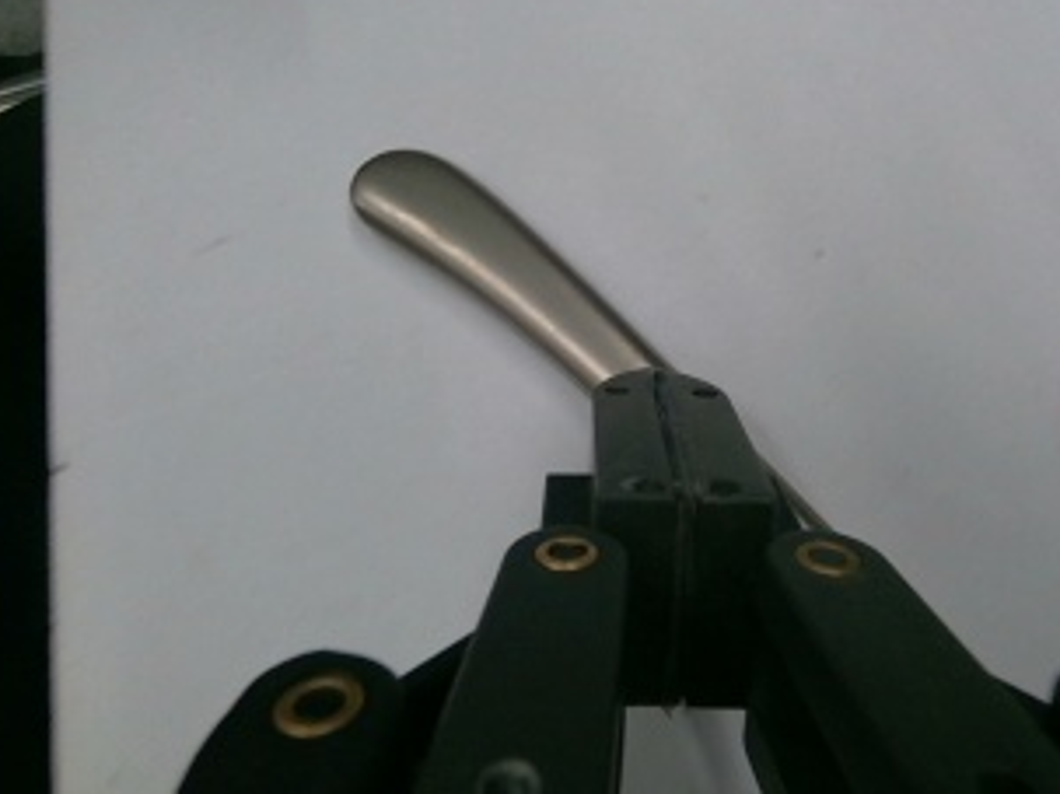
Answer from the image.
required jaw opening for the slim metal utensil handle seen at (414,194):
0.014m
